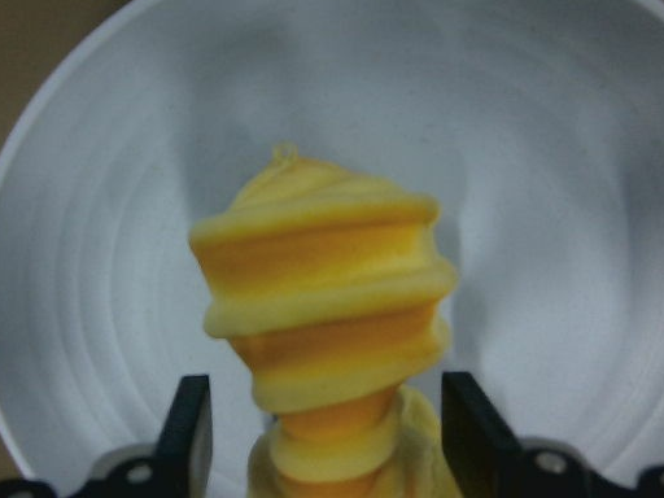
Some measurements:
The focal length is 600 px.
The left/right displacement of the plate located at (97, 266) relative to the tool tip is six centimetres left.
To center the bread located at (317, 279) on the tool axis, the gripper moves zero centimetres left and four centimetres up.
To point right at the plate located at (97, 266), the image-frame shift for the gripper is up.
